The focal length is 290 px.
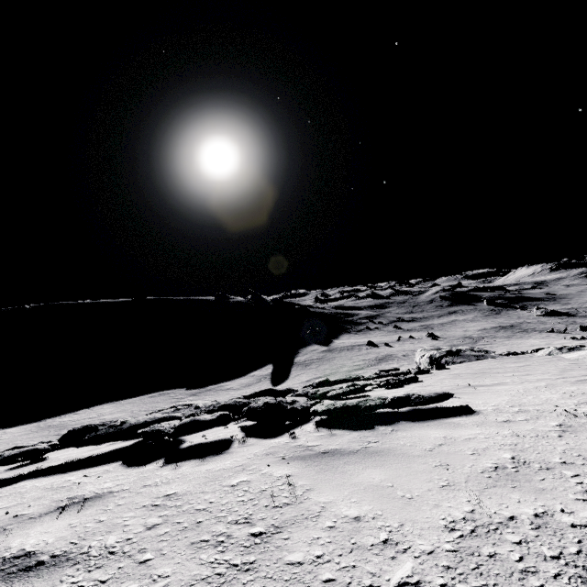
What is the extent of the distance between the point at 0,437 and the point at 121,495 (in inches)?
2132

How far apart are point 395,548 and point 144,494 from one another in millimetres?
2148

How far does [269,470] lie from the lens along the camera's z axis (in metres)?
2.83

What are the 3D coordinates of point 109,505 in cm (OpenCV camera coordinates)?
(-153, 177, 245)

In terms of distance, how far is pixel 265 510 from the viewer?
6.79ft

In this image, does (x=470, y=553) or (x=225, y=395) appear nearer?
(x=470, y=553)

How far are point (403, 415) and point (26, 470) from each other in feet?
20.8

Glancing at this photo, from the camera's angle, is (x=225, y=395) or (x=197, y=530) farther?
(x=225, y=395)

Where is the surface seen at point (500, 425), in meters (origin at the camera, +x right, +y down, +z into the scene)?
(2.47, 1.57, 3.51)

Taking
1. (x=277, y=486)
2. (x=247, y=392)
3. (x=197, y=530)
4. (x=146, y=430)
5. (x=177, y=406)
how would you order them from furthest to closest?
(x=247, y=392)
(x=177, y=406)
(x=146, y=430)
(x=277, y=486)
(x=197, y=530)

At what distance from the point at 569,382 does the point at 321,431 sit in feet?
20.3

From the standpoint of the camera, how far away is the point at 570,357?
15203 mm

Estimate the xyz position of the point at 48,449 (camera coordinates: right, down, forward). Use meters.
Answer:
(-3.91, 2.49, 4.68)

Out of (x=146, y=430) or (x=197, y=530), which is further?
(x=146, y=430)

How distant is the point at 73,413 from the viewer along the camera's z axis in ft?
155

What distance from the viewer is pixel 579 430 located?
9.96 feet

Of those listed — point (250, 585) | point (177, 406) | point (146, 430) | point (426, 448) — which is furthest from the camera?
point (177, 406)

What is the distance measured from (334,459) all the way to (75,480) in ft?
10.5

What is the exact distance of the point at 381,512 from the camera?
191 cm

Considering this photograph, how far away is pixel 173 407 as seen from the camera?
819cm

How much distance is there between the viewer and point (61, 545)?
190 centimetres

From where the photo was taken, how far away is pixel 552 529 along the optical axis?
1628 mm

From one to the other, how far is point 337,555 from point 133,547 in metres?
1.25
